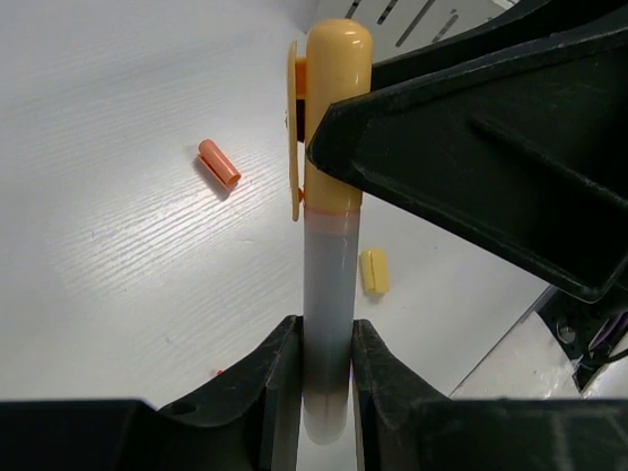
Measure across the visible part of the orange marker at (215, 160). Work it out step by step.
Physical size ~ 4.4 cm
Edges: (200, 143), (235, 183)
Apparent size = sqrt((235 - 200)**2 + (183 - 143)**2) = 53 px
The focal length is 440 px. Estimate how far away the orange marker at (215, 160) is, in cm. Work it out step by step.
Distance from the camera = focal length * physical size / apparent size = 440 * 4.4 / 53 = 36.5 cm
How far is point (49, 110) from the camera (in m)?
0.336
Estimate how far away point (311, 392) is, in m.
0.108
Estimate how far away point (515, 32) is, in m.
0.121
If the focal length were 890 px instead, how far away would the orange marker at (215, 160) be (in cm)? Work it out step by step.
Distance from the camera = focal length * physical size / apparent size = 890 * 4.4 / 53 = 73.9 cm
